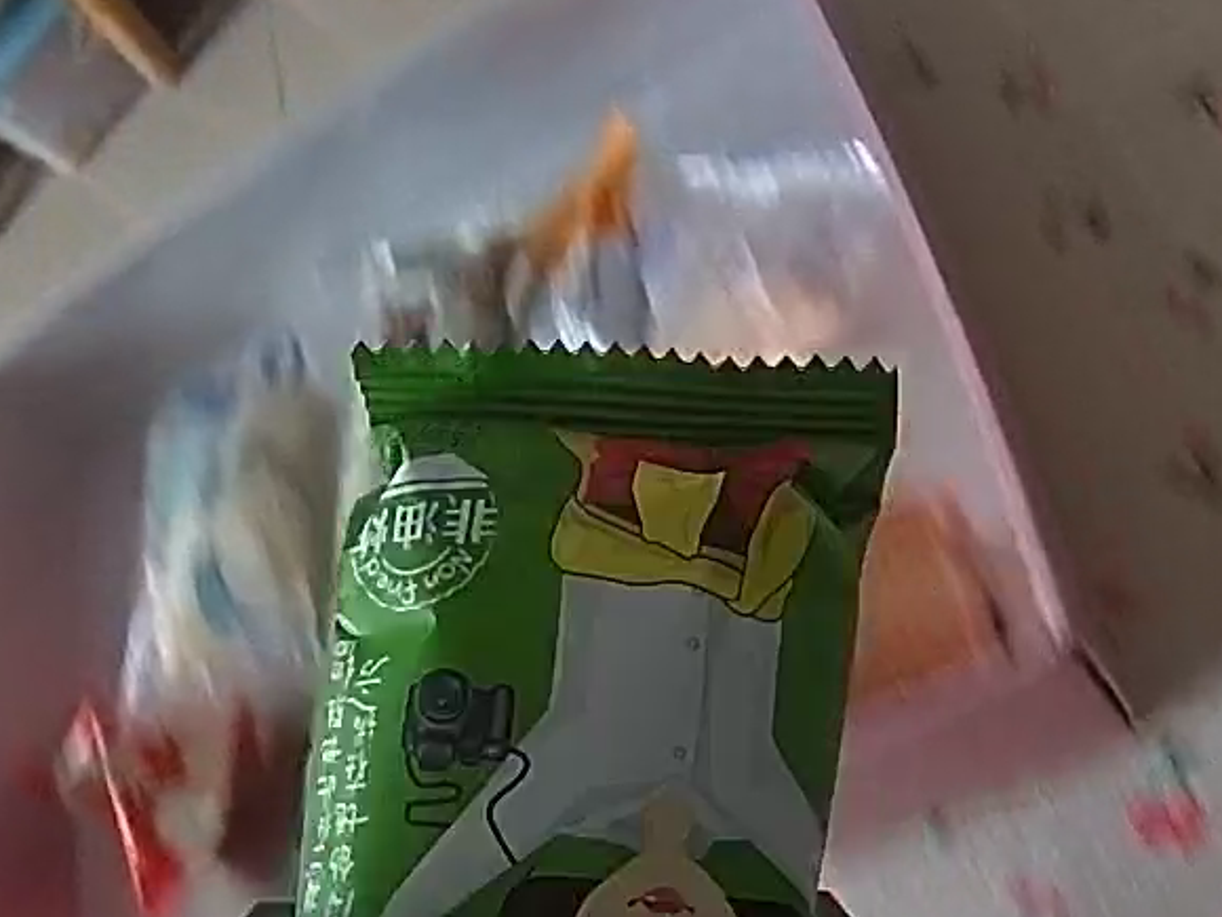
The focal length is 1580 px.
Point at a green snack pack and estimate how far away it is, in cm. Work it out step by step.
Position in the image: (580, 722)
Endpoints: (306, 831), (817, 887)
Size in the image = sqrt((817 - 306)^2 + (887 - 831)^2) = 514 px
True size: about 3.9 cm
Depth = focal length * true size / size in the image = 1580 * 3.9 / 514 = 12.0 cm
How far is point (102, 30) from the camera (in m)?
1.113
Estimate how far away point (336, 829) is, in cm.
11.9
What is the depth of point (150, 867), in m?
0.312
